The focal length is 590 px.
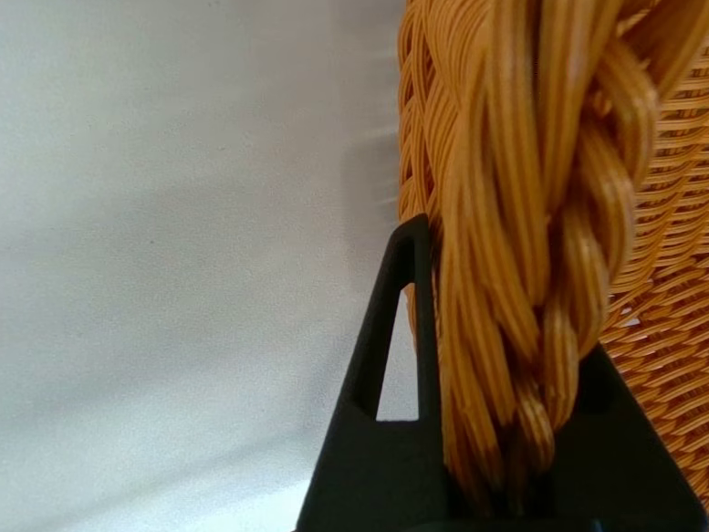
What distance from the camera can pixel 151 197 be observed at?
0.142 metres

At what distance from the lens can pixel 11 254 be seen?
0.137 m

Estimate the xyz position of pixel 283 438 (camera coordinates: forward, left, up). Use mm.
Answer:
(206, 24, -59)

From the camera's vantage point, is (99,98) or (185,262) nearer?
(99,98)

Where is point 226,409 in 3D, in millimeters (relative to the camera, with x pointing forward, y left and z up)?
(188, 39, -44)

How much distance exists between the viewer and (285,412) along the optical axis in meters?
0.199

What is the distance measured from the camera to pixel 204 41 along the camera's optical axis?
0.128m

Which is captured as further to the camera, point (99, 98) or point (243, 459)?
point (243, 459)

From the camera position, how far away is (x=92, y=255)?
0.144 metres

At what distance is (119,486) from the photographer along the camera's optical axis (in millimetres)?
187

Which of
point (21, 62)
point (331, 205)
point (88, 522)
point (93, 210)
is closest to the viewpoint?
point (21, 62)

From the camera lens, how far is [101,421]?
0.172 meters

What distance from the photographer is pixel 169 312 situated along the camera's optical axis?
16.1cm

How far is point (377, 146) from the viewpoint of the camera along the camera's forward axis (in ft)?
0.517

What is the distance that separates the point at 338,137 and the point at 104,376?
0.088 meters

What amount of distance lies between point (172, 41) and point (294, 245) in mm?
60

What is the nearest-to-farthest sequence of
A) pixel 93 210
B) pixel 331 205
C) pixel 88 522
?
pixel 93 210, pixel 331 205, pixel 88 522

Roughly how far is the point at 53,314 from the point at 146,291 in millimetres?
21

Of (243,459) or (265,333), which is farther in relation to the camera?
(243,459)

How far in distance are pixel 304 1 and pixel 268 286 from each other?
76 mm

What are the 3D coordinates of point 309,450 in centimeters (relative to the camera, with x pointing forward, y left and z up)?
(21.5, 1.5, -6.6)
